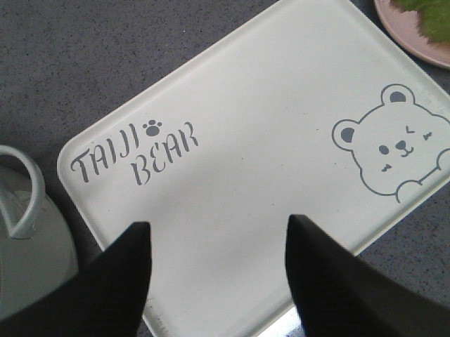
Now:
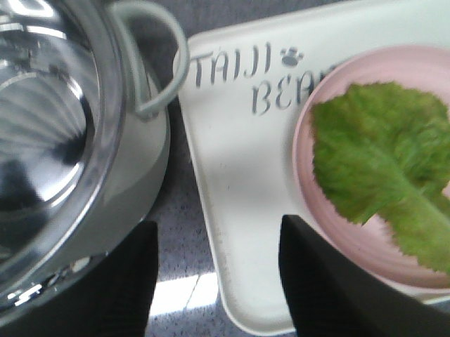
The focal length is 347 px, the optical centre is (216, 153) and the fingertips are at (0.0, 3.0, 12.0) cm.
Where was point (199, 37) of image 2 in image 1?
[72, 141]
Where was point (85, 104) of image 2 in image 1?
out of view
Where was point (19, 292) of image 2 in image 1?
out of view
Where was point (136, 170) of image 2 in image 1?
[46, 281]
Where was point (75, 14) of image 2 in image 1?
out of view
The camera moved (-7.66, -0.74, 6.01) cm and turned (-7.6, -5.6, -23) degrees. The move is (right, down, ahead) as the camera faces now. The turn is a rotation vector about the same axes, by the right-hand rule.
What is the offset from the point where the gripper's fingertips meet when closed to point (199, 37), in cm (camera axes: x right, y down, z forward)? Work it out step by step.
In image 1: (72, 141)
Lens distortion: small
Without the rotation = (72, 141) rotated by (7.6, 5.6, 23) degrees = (131, 48)
Disparity in x = 131 - 199 = -68 px
Pixels from centre = 131 - 216 = -85 px
Depth = (focal length * move right - pixels from centre * move ahead) / disparity = (347 * (-7.66) - (-85) * 6.01) / (-68) = (-2658.02 - (-510.85)) / (-68) = -2147.17 / (-68) = 31.6 cm
Right of the camera = (x - centre x) * depth / focal length = (199 - 216) * 31.6 / 347 = -1.5 cm
Down from the camera = (y - centre y) * depth / focal length = (37 - 153) * 31.6 / 347 = -10.6 cm
From the fingertips = (right, down, depth) - fingertips = (-1.5, -10.6, 31.6) - (0.0, 3.0, 12.0) = (-1.5, -13.6, 19.6) cm
If I closed now, would that point be between the fingertips? no
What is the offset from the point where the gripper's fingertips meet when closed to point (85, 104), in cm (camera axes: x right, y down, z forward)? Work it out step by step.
In image 1: out of view, so can't triangulate
Estimated depth ~ 29.3 cm
Right of the camera = (x - centre x) * depth / focal length = (85 - 216) * 29.3 / 347 = -11.1 cm
Down from the camera = (y - centre y) * depth / focal length = (104 - 153) * 29.3 / 347 = -4.1 cm
From the fingertips = (right, down, depth) - fingertips = (-11.1, -4.1, 29.3) - (0.0, 3.0, 12.0) = (-11.1, -7.1, 17.3) cm
If I closed now, would that point be between the fingertips? no
